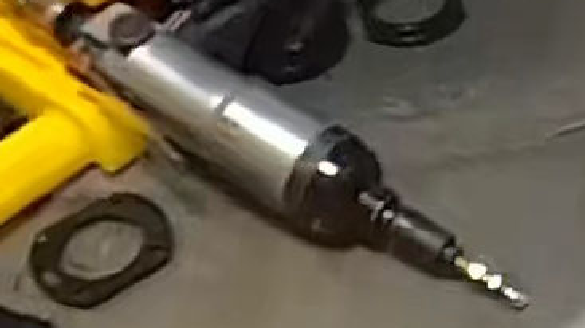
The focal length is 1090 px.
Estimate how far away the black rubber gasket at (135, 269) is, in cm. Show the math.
Edge pixels: (37, 287), (164, 212)
Actual size: about 6.1 cm
Size in pixels = sqrt((164 - 37)^2 + (287 - 212)^2) = 147 px
Distance from the camera = focal length * actual size / size in pixels = 1090 * 6.1 / 147 = 45.2 cm
